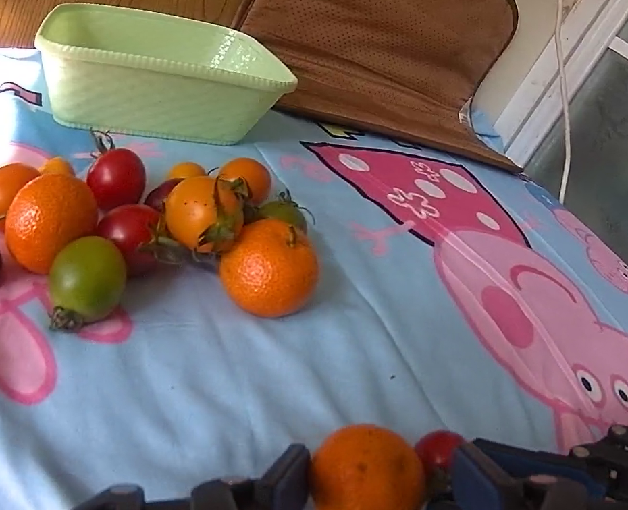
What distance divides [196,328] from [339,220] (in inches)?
5.37

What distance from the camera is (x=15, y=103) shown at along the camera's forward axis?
27.6 centimetres

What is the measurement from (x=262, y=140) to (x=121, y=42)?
0.164m

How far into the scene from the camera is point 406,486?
12.8 centimetres

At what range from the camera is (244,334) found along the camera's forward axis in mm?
197

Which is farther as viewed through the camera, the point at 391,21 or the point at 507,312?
the point at 391,21

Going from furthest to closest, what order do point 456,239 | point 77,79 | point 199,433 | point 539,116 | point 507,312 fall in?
point 539,116 > point 456,239 > point 507,312 > point 77,79 > point 199,433

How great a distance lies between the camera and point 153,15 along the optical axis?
386mm

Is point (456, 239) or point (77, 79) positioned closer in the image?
point (77, 79)

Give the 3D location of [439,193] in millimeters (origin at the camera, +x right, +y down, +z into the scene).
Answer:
(103, -53, 414)

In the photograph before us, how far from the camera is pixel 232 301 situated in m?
0.209

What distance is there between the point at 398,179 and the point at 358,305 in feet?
0.610

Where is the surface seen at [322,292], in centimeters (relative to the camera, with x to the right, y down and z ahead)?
(0.4, 1.8, 23.7)

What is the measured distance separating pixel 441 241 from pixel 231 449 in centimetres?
22.6

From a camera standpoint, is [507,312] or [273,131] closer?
[507,312]

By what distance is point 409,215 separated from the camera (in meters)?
0.349

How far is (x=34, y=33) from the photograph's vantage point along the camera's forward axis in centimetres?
39.4

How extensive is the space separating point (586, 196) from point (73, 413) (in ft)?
2.438

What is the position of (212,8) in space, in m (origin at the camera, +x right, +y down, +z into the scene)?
(-0.115, -0.266, 0.487)

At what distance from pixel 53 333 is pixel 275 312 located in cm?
8.8

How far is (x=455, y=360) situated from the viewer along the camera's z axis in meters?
0.238

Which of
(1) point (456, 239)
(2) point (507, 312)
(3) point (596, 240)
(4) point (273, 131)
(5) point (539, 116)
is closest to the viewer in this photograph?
(2) point (507, 312)

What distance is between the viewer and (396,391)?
20.5 centimetres
